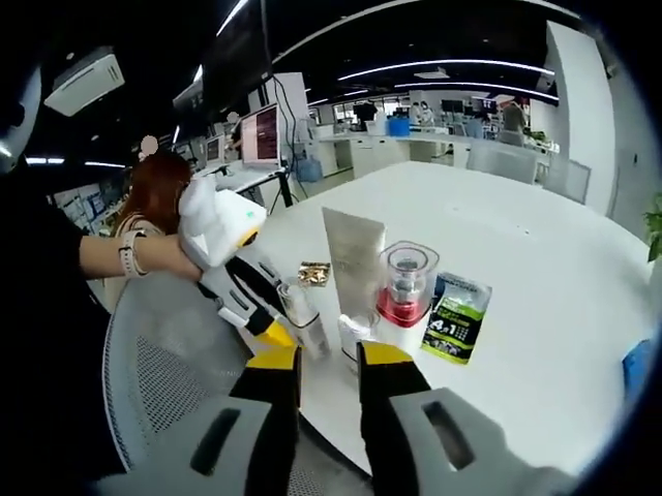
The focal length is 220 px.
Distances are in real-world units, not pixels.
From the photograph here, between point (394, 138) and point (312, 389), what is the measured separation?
9.323ft

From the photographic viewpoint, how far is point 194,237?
6.51 inches

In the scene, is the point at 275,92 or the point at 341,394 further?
the point at 275,92

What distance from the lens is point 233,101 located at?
2.004 ft

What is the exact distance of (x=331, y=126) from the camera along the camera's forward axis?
355.4 centimetres

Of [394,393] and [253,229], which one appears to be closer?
[394,393]

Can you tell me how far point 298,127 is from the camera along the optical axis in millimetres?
3731

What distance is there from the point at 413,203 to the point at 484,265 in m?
0.327

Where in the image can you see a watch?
(129, 253)

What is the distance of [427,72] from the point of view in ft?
12.139

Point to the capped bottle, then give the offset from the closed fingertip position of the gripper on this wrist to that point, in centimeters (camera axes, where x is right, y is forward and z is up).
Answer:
(304, 320), offset (-3.5, 7.5, -1.7)

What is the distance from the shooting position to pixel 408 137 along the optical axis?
2.380m

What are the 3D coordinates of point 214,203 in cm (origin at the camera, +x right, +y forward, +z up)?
(-9.6, 16.3, 3.7)

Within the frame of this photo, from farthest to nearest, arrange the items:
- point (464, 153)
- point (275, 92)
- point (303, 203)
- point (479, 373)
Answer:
point (275, 92) > point (464, 153) > point (303, 203) > point (479, 373)

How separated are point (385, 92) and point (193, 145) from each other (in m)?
4.907

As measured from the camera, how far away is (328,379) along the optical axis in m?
0.225

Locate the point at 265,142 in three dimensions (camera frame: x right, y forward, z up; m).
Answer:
(-0.233, 0.704, 0.382)

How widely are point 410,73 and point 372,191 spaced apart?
5688mm

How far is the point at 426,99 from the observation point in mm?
4244
